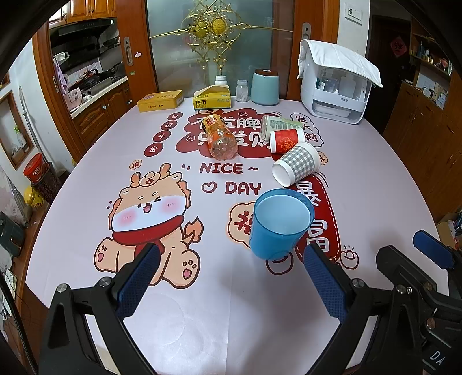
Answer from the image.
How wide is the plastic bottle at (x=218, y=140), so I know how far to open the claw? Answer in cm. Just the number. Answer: 5.4
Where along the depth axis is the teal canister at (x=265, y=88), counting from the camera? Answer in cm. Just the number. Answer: 55.1
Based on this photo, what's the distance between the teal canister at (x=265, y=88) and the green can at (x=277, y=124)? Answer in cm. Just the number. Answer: 26.3
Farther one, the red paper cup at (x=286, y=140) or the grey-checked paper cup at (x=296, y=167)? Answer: red paper cup
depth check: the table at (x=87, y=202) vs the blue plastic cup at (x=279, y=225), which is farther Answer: table
